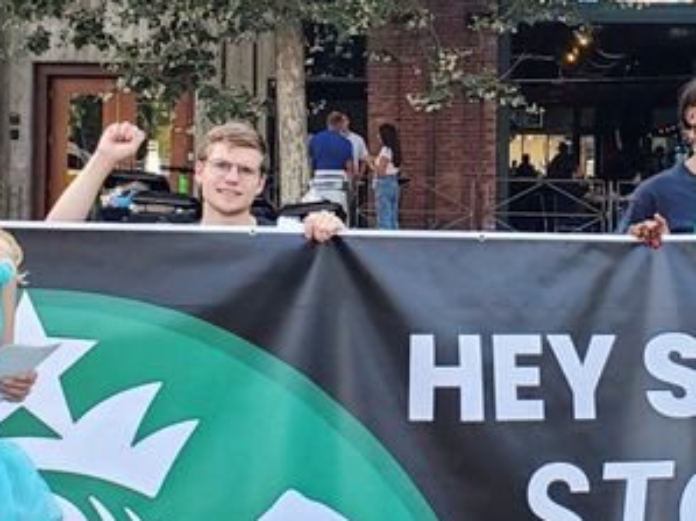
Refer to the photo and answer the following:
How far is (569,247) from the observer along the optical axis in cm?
497

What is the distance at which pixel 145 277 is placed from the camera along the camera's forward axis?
475 cm

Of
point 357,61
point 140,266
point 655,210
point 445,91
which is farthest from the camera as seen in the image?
point 357,61

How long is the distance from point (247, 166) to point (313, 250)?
0.74 metres

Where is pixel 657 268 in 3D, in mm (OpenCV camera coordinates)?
(826, 22, 5012)

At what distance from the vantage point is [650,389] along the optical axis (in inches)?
195

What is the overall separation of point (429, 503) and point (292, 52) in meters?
14.2

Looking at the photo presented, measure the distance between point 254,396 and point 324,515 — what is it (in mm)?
350

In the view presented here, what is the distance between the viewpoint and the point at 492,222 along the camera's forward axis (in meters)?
22.9

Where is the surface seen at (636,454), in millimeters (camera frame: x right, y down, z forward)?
(760, 511, 4928)

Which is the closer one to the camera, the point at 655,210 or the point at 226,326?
the point at 226,326

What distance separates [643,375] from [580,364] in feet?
0.57

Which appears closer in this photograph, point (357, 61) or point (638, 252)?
point (638, 252)

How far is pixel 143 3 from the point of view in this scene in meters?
18.2

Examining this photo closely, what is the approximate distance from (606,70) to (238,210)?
18.5m

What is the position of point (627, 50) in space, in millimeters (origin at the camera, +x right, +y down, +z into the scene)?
(3468, -2611, 23457)

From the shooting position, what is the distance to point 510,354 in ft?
16.1

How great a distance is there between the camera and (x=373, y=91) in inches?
908

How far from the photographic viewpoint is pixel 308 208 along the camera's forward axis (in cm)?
594

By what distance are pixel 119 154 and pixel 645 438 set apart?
1561 millimetres

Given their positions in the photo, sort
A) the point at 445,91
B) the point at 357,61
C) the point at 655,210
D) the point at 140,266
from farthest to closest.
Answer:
the point at 357,61 → the point at 445,91 → the point at 655,210 → the point at 140,266

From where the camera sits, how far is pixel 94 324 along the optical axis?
4.71m

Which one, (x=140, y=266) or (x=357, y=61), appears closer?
(x=140, y=266)
